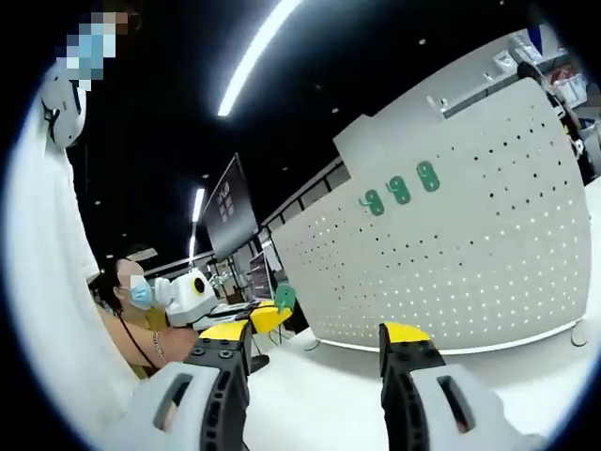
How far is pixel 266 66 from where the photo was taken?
57.70 inches

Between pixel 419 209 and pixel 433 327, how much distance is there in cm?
21.2

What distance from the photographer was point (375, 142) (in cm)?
259.8

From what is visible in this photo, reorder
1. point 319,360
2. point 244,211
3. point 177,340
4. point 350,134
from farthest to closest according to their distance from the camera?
point 350,134, point 244,211, point 319,360, point 177,340

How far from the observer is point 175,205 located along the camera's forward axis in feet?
9.870

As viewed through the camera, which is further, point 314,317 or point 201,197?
point 201,197

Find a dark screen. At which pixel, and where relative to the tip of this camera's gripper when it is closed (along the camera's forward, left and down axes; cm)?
(225, 211), offset (77.7, 43.2, -14.9)

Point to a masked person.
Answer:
(131,295)

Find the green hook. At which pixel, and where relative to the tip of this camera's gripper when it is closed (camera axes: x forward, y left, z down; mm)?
(285,298), offset (101, 44, 26)

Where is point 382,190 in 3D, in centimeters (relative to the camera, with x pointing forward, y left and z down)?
(30.1, -11.3, -6.5)

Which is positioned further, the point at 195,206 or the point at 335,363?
the point at 195,206

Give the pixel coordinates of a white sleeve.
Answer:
(56, 311)

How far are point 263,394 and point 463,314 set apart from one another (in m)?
0.455

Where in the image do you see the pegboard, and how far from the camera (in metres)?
(469, 272), 0.218 metres

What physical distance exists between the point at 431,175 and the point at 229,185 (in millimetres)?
819

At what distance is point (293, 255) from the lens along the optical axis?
536 mm

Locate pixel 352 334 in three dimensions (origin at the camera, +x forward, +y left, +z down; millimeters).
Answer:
(437, -100, 254)

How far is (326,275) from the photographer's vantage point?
0.455m

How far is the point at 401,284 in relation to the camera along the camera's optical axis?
313mm

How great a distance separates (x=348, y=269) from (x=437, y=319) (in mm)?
205

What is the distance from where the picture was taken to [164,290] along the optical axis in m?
0.210

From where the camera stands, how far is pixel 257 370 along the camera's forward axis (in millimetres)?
472
